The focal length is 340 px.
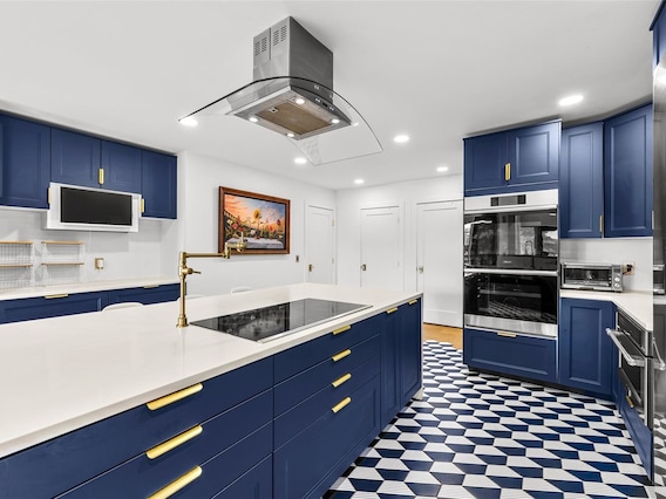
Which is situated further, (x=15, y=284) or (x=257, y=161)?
(x=257, y=161)

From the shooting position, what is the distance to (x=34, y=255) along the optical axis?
10.8 feet

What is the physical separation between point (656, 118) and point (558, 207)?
5.38 ft

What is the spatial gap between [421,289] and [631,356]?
3786 millimetres

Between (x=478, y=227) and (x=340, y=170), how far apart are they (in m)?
2.39

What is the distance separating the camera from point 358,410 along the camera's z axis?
1846 mm

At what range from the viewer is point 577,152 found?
120 inches

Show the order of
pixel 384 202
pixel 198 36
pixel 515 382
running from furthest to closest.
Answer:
pixel 384 202 → pixel 515 382 → pixel 198 36

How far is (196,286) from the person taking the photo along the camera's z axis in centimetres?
413

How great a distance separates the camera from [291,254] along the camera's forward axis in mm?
5654

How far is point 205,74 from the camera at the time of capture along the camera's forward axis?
7.45ft

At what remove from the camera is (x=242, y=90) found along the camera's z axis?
4.95ft

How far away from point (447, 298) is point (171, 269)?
13.3 feet

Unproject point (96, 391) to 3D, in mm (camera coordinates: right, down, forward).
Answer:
(-583, 351, 839)

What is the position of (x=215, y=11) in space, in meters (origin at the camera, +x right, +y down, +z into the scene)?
(-0.57, -1.16, 1.66)

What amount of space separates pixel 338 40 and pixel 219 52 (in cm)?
71

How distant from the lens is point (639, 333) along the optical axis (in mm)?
1855

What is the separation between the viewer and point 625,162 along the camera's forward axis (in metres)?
2.80

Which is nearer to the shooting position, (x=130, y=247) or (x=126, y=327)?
(x=126, y=327)

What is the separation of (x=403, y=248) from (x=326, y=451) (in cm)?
460

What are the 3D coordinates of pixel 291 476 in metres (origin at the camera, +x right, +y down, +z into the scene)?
(-0.16, 0.88, 1.33)

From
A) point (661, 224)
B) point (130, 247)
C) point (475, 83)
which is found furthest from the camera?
point (130, 247)

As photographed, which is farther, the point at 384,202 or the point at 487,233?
the point at 384,202
